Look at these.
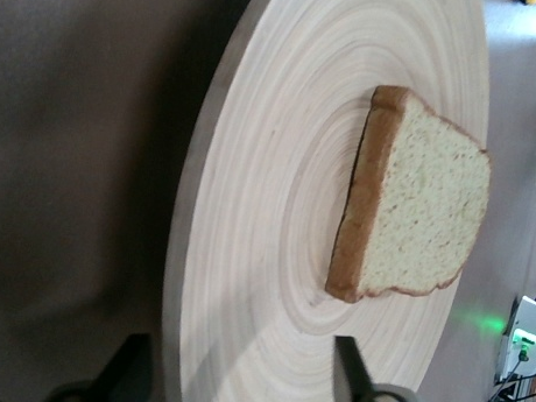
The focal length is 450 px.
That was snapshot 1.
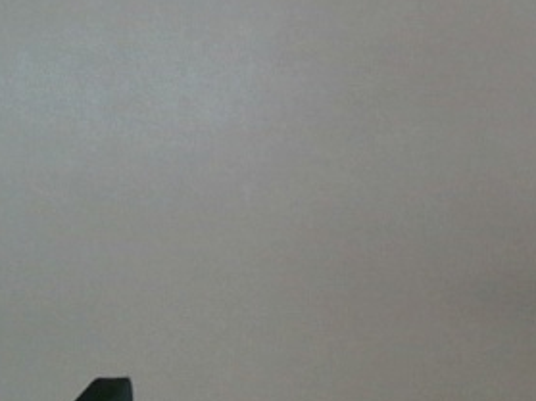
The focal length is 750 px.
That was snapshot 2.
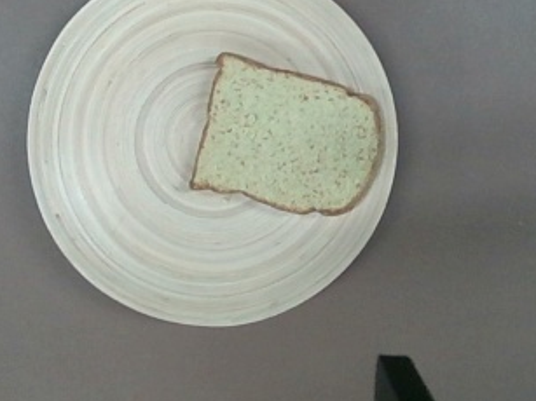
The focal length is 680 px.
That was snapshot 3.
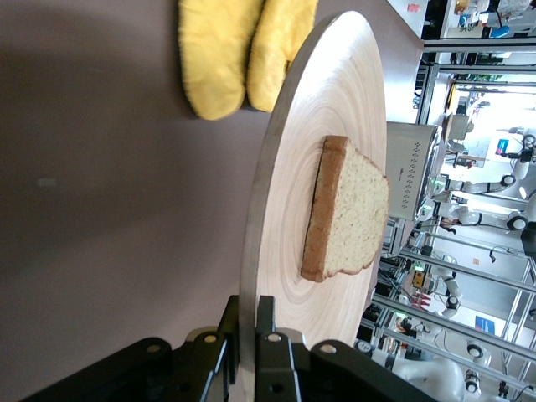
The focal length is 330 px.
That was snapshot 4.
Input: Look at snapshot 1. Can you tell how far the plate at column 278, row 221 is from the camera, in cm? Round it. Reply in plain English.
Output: The depth is 19 cm.
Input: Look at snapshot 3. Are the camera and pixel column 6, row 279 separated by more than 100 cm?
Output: no
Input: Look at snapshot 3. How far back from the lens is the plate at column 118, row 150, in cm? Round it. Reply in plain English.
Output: That's 57 cm.
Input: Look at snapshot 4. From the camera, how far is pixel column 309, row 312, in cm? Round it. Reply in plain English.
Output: I'd estimate 26 cm.
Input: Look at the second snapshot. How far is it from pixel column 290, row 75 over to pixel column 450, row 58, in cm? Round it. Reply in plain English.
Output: The distance is about 13 cm.
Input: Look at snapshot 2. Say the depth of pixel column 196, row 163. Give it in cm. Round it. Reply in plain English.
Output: The camera is 62 cm from pixel column 196, row 163.
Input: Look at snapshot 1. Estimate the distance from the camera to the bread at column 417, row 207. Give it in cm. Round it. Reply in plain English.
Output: Roughly 26 cm.
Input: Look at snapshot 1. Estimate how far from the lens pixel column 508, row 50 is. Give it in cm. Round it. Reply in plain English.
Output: Depth: 55 cm.
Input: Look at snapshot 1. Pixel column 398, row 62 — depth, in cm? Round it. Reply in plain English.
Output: I'd say 25 cm.
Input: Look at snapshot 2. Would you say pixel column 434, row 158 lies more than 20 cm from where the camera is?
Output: yes
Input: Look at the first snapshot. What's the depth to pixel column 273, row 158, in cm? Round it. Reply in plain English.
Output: Approximately 17 cm.
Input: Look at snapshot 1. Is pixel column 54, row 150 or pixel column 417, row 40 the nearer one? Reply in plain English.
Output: Should be pixel column 54, row 150.
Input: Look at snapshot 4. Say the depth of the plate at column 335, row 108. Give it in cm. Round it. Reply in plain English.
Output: About 24 cm from the camera.
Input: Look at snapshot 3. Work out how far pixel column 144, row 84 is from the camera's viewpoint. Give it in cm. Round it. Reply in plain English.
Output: Somewhere near 56 cm.
